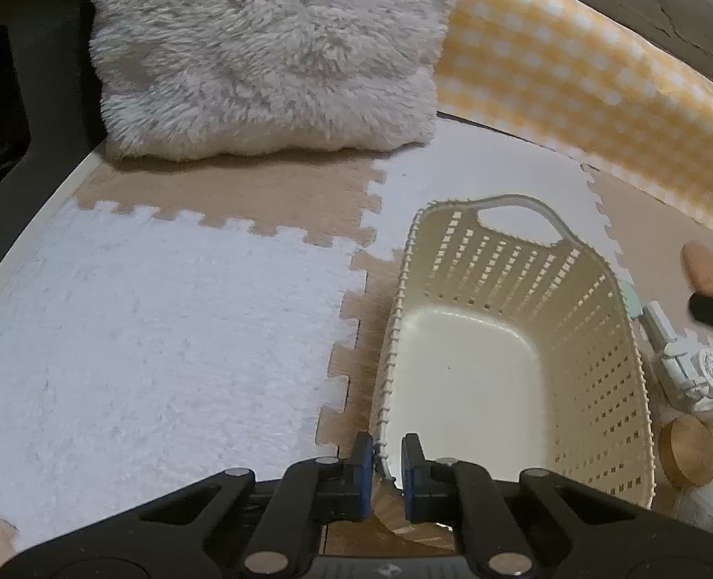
| estimated depth of the white cylinder seen at 661,325 | 32 cm |
| farther from camera (the cream basket seen at 506,380 vs the point at 541,504) | The cream basket seen at 506,380 |
| direct distance the round wooden lid seen at 687,452–the furry cushion seen at 268,48 | 48 cm |
| the yellow checked bolster seen at 600,92 z distance from camera | 43 cm |
| nearer to lens (the furry cushion seen at 268,48 / the point at 573,383) | The point at 573,383 |
